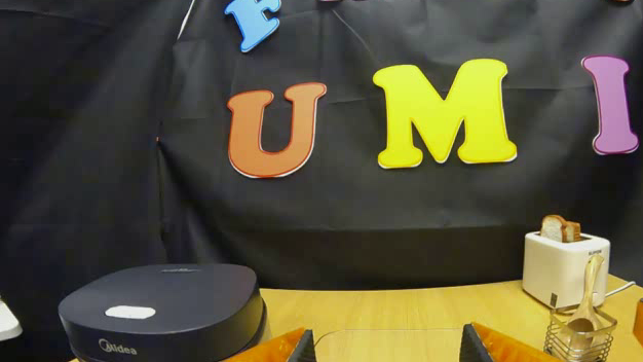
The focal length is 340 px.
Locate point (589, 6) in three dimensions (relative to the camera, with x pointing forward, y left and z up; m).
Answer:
(0.524, -0.664, 0.555)

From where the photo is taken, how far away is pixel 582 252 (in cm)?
40.5

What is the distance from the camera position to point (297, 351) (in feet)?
0.395

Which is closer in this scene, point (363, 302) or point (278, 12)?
point (363, 302)

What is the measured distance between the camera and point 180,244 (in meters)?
0.955

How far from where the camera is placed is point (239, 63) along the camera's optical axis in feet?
3.250

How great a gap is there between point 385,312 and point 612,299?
494mm

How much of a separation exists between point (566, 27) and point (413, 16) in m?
0.414

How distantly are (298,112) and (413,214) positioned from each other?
434 millimetres

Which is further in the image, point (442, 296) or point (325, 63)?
point (325, 63)

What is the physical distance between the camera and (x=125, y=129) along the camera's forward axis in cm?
90.5

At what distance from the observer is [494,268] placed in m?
0.682

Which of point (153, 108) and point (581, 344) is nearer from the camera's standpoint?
point (581, 344)

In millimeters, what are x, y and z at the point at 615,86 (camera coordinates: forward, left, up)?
(510, -681, 277)

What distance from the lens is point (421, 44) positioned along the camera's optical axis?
73.8 centimetres

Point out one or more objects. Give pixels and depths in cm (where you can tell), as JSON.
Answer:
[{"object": "wire chopstick holder", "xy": [581, 340]}, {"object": "dark rice cooker", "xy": [163, 320], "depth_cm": 21.3}, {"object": "white toaster", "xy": [565, 265], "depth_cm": 42.5}]

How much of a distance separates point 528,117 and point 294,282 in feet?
2.519

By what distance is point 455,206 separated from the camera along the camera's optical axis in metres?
0.704
